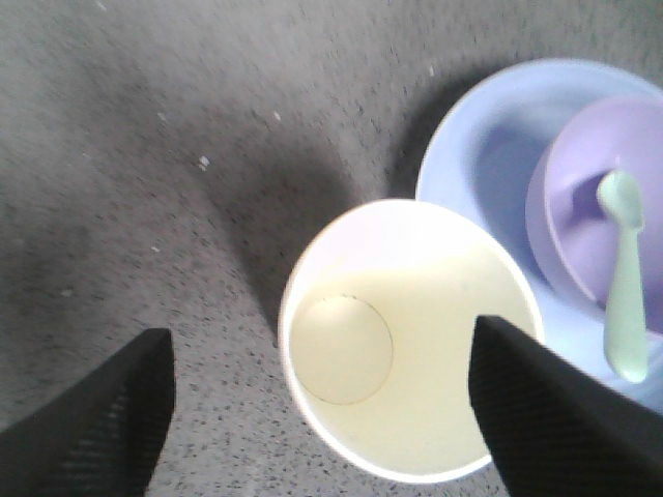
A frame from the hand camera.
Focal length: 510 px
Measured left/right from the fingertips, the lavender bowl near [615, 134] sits 0.178 meters right.
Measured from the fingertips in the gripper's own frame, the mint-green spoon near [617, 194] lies 0.187 meters right, 0.027 meters down and 0.198 meters forward.
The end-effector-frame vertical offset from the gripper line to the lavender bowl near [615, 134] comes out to 0.010 meters up.
